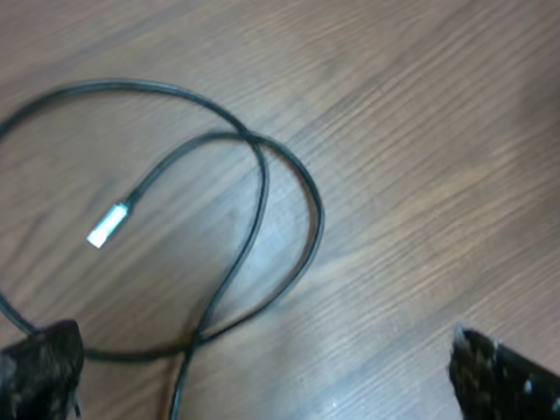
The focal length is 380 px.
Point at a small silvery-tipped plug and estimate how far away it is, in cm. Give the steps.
Pixel: (103, 231)
Edge pixels: (91, 244), (125, 204)
Size in pixels = √((125 - 91)² + (244 - 204)²) = 52 px
Physical size ≈ 3.3 cm
Depth = focal length × physical size / size in pixels = 380 × 3.3 / 52 = 24.1 cm
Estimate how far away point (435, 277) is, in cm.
27.0
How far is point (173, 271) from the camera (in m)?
0.247
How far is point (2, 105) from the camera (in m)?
0.247
